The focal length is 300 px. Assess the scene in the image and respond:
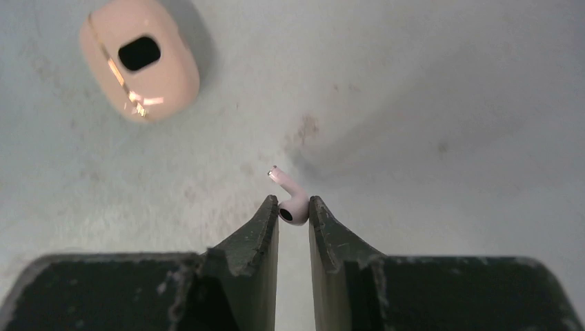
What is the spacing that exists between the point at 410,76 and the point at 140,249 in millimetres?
184

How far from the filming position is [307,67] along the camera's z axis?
146mm

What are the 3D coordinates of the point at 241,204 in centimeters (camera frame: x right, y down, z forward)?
(-3.0, 2.2, 16.9)

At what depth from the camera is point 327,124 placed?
15.4cm

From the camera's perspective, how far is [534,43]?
0.451ft

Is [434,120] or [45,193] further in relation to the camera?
[45,193]

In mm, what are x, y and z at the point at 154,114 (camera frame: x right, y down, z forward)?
(-65, -24, 138)

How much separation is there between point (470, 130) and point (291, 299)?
0.142 m

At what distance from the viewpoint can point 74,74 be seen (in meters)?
0.154

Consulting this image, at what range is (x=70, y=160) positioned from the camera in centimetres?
16.8

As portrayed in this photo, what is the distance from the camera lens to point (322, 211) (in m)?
0.117

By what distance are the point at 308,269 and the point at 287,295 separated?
0.91 inches

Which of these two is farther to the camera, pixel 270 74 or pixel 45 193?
pixel 45 193

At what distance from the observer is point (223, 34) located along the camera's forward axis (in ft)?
0.474

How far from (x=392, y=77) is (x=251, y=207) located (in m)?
0.102

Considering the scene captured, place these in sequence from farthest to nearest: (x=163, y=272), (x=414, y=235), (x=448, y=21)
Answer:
(x=414, y=235) > (x=448, y=21) > (x=163, y=272)

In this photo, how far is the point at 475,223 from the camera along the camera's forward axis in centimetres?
16.4

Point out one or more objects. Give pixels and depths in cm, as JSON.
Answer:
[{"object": "white earbud", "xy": [294, 210], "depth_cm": 14.0}, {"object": "beige case", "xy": [138, 58], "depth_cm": 12.7}]
